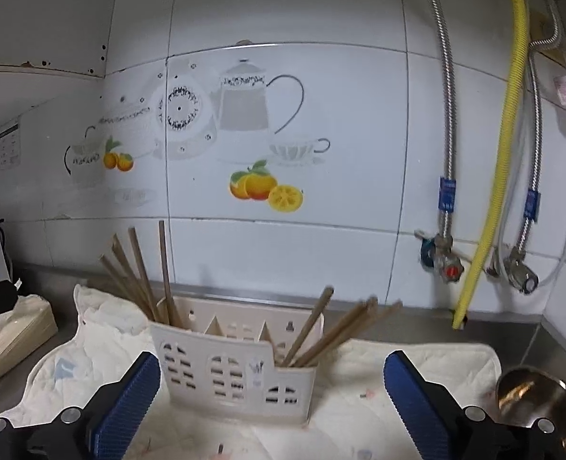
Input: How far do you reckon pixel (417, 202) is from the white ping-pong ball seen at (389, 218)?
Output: I don't see the white ping-pong ball anywhere in the frame.
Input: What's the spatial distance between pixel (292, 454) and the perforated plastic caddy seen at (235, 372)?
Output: 0.125 meters
